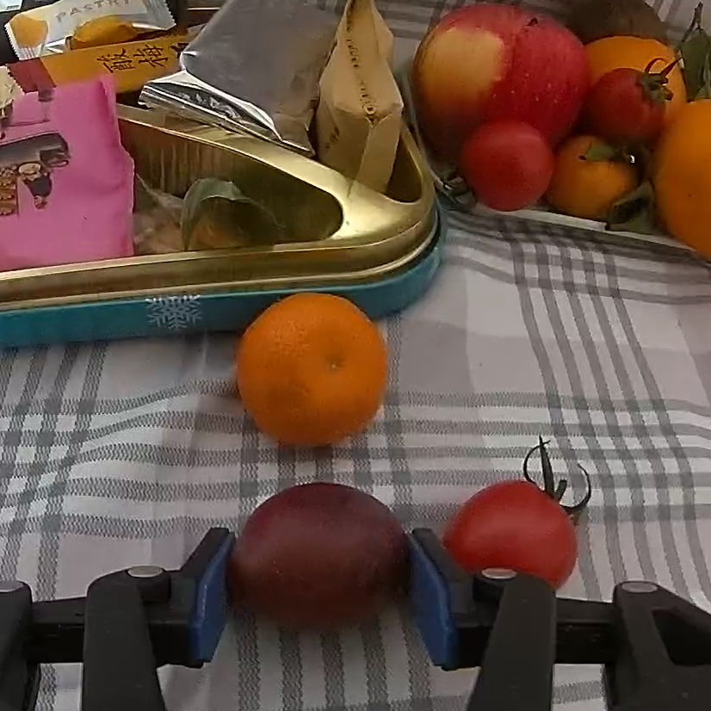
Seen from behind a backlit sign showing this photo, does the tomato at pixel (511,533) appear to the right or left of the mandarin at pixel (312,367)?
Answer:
Left.
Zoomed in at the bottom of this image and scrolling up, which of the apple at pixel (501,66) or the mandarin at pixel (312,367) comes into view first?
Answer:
The mandarin.
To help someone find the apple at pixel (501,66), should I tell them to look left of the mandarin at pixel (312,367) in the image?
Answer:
No.
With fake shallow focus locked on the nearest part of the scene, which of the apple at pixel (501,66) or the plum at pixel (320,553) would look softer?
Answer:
The apple.
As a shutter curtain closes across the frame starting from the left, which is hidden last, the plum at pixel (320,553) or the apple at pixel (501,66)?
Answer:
The apple.
